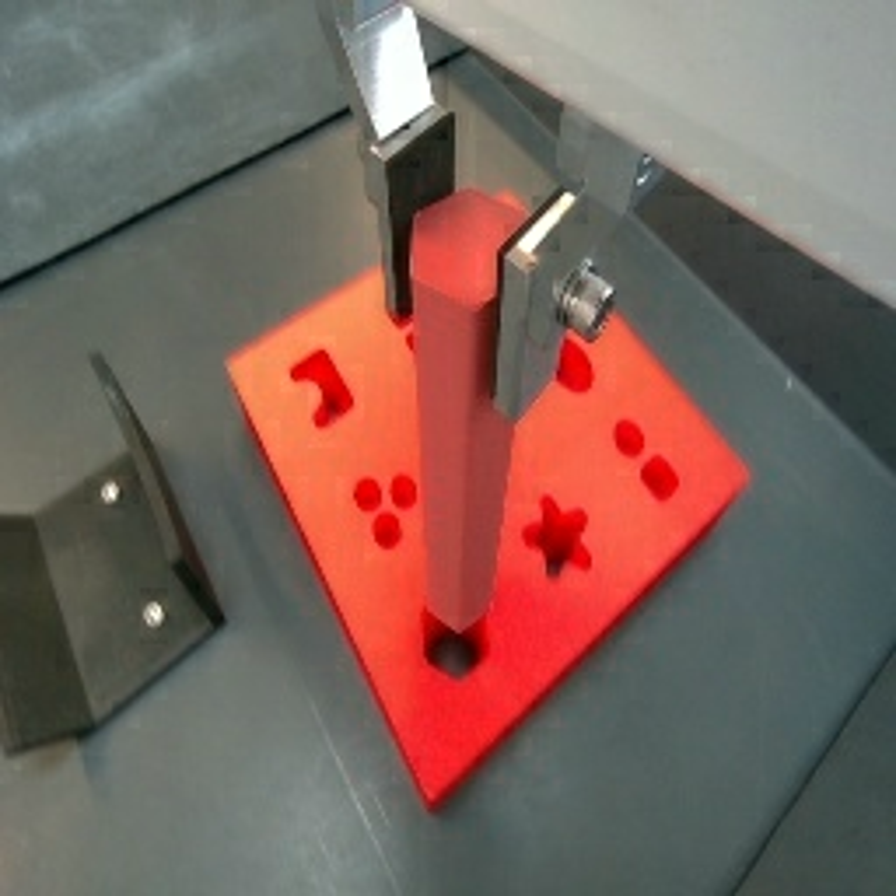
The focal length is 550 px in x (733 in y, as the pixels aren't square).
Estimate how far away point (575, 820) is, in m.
0.284
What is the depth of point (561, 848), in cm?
27.9
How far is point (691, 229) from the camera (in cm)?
43.5
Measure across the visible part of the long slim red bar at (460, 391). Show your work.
Physical span ≈ 14.1 cm
Edges: (449, 624), (470, 190)
Apparent span = sqrt((470 - 449)^2 + (624 - 190)^2) = 435 px
